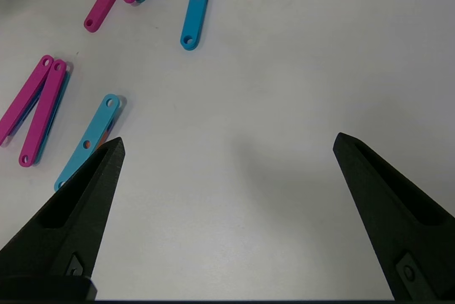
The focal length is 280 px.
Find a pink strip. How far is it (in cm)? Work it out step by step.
Pixel: (57, 73)
Edge pixels: (24, 166), (61, 60)
Size in pixels = √((61 - 24)² + (166 - 60)²) = 112 px
Actual size ≈ 12.8 cm
Depth = focal length × actual size / size in pixels = 280 × 12.8 / 112 = 32.0 cm
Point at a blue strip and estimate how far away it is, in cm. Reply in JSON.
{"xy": [100, 125], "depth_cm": 28.5}
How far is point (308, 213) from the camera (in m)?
0.226
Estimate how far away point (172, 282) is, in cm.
24.6
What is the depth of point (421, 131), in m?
0.216
